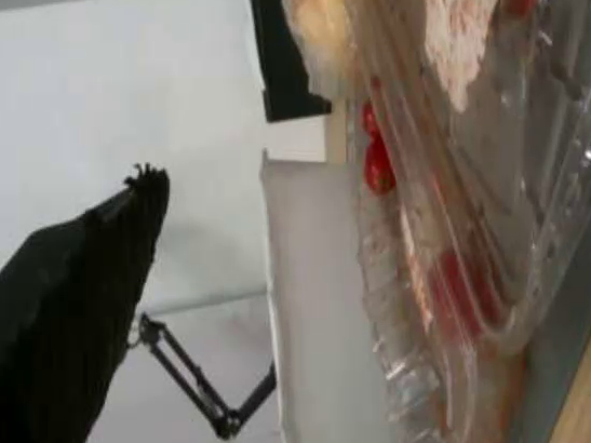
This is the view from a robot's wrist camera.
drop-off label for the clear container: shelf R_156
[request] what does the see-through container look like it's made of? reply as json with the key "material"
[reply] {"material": "plastic"}
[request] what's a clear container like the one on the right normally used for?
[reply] it's normally used for holding and carrying food.
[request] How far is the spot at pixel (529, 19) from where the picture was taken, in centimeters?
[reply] 13.6 centimeters
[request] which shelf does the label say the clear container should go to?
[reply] the label says it should go to shelf R_156.
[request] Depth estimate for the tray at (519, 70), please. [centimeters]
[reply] 14.4 centimeters
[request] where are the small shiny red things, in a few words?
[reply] in the see-through container
